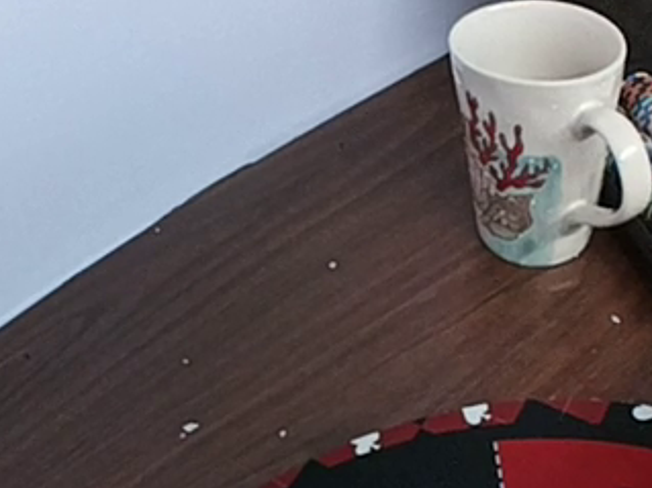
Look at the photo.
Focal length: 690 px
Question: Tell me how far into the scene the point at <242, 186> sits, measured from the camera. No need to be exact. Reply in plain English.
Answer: It's about 52 cm away.

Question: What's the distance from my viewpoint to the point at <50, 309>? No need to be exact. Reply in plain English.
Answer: Roughly 46 cm.

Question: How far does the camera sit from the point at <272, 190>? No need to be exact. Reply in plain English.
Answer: Depth: 51 cm.

